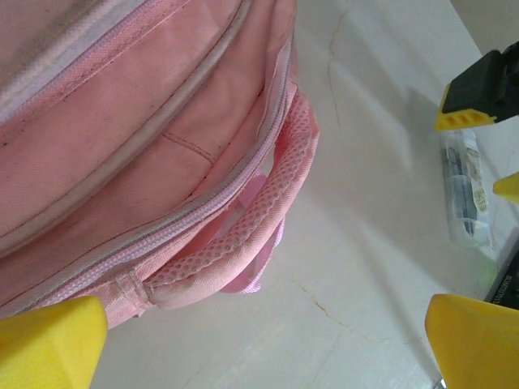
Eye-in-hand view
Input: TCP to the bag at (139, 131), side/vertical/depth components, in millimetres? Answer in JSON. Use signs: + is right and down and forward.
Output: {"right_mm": -52, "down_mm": -37, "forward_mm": 59}
